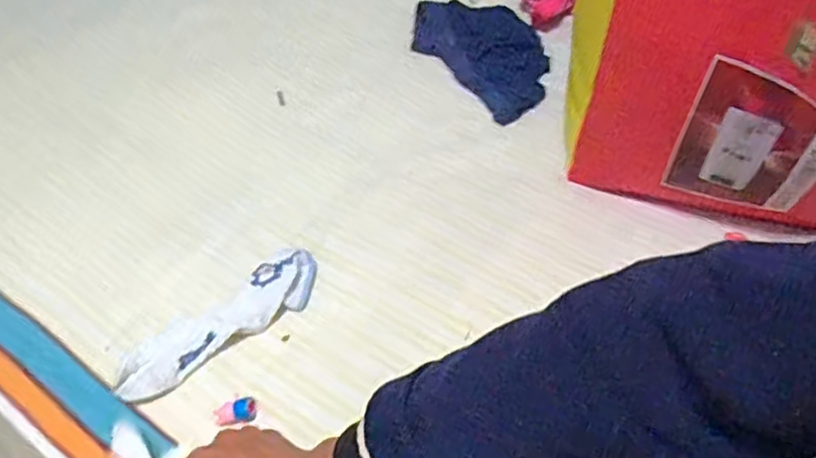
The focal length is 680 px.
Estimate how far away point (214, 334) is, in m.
0.594
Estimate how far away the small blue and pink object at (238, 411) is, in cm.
55.2
